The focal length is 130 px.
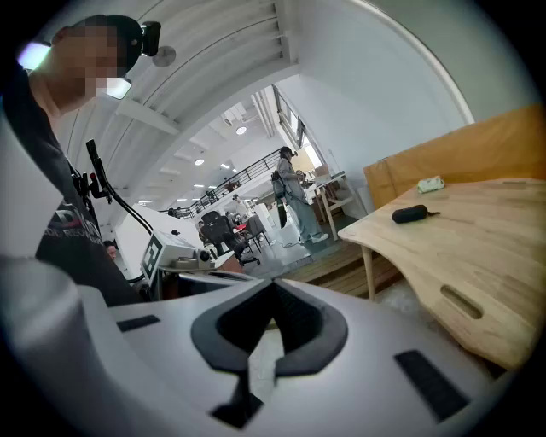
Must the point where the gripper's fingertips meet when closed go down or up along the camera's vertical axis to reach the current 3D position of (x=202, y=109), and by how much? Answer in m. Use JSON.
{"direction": "up", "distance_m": 1.470}

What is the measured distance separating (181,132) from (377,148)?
7.711 ft

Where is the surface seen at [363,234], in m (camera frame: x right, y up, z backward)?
(0.433, -0.084, -0.538)

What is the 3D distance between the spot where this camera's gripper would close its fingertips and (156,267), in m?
0.133

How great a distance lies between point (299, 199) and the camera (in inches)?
69.06

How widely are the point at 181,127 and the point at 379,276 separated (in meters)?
2.826

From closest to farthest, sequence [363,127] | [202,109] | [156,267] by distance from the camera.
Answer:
[156,267] → [363,127] → [202,109]

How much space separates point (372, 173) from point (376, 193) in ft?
0.707

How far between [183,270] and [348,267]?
1374 millimetres

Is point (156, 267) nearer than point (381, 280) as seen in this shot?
Yes

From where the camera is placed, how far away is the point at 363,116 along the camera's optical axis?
87.9cm

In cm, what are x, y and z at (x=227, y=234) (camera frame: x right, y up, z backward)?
(-67.9, -26.2, -184.4)

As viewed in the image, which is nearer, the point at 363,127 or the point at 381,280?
the point at 381,280

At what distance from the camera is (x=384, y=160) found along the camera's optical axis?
86.7 centimetres

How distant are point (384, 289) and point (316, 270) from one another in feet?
2.284

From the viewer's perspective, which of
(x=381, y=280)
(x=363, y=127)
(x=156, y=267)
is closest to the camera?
(x=156, y=267)

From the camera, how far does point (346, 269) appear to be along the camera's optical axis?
1.125m

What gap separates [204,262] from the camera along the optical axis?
181 mm

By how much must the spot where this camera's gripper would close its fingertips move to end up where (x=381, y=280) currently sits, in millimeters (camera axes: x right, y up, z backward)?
(878, -458, -683)

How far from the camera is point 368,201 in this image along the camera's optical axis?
4.333 ft

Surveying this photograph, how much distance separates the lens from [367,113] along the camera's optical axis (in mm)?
812

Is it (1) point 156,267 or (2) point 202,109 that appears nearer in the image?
(1) point 156,267

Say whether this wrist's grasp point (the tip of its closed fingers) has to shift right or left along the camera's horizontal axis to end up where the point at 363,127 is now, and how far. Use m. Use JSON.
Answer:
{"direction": "right", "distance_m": 0.898}

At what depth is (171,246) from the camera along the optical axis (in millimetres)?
142

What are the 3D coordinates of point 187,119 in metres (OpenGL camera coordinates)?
(-1.181, 1.333, -1.330)

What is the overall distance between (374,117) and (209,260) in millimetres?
1447

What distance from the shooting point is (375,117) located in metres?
0.750
